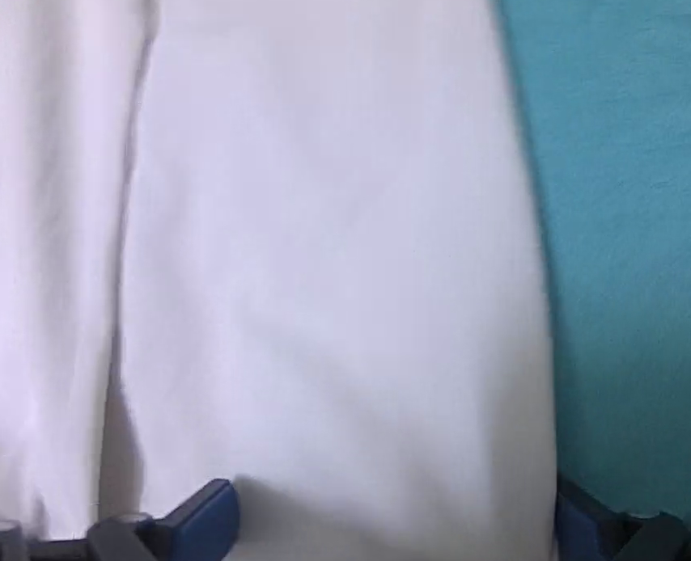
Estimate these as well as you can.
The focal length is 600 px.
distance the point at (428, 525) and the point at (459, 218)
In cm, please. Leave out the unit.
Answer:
8.6
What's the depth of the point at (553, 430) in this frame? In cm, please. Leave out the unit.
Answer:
14.5
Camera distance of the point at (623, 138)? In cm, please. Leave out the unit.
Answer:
17.4
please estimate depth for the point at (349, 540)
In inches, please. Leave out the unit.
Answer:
5.5
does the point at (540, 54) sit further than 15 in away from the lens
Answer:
no
